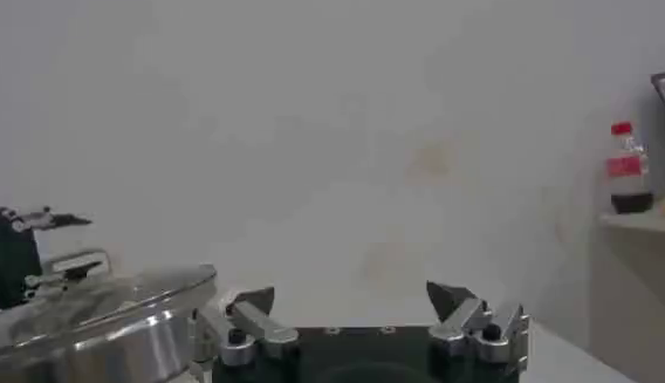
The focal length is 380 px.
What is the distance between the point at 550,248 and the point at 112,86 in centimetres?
87.5

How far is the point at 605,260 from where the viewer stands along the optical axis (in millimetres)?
764

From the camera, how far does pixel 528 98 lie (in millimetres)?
753

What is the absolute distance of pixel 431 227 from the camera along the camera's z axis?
738mm

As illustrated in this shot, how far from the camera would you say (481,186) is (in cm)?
74.6

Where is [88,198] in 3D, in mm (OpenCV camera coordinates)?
(-428, 12, 664)

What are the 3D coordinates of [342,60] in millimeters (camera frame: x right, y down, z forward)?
(19, -243, 716)

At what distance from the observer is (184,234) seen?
0.689 metres

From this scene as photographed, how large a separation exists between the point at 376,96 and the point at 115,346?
1.881ft

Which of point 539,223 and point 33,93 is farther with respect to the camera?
point 539,223

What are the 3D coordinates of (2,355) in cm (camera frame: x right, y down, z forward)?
(-26.5, 13.1, 30.0)

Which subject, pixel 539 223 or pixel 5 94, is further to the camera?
pixel 539 223

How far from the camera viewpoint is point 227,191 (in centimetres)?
69.5

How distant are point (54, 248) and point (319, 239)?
469 millimetres

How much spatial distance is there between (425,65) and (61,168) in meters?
0.681

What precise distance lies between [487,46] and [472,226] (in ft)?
1.153

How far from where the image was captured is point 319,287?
72.1 centimetres

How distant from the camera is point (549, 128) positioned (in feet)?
2.484

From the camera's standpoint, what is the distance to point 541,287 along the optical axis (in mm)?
757

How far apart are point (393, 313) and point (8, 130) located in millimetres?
752

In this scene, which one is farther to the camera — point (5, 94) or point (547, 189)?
point (547, 189)
